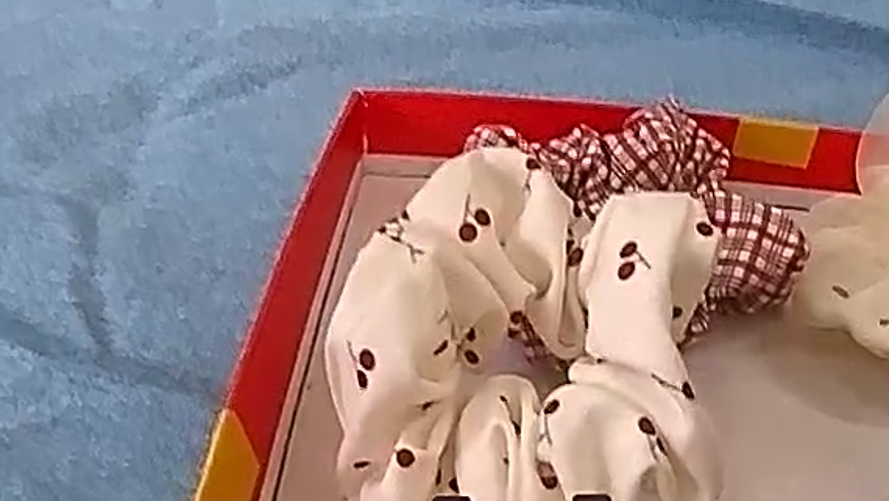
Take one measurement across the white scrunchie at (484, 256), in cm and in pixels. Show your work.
Physical size ≈ 6.6 cm
Edge pixels: (328, 380), (687, 373)
Size in pixels = √((687 − 328)² + (380 − 373)²) = 359 px
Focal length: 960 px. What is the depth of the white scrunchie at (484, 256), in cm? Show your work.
Distance from the camera = focal length × physical size / size in pixels = 960 × 6.6 / 359 = 17.6 cm
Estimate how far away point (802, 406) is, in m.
0.223
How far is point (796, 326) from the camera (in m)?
0.242
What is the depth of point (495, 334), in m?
0.185
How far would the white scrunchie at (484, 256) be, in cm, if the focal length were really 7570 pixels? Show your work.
Distance from the camera = focal length × physical size / size in pixels = 7570 × 6.6 / 359 = 139.2 cm
